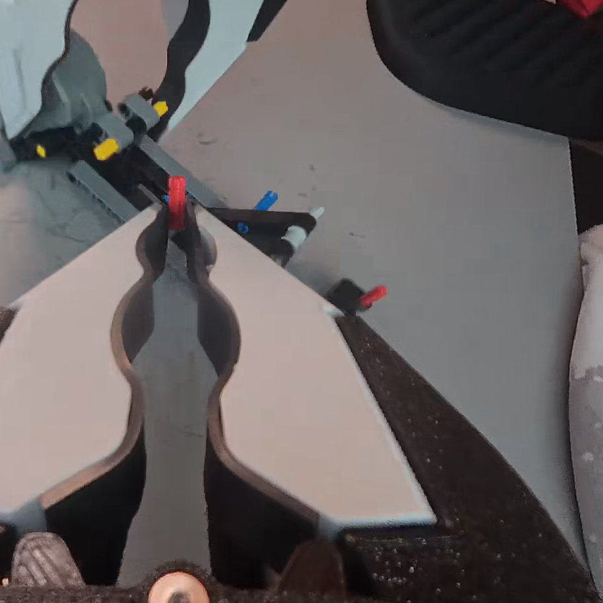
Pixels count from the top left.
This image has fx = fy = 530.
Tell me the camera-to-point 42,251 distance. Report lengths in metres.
0.192
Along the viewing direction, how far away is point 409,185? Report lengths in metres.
0.299
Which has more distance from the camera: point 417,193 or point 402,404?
point 417,193
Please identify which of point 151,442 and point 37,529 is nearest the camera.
point 37,529
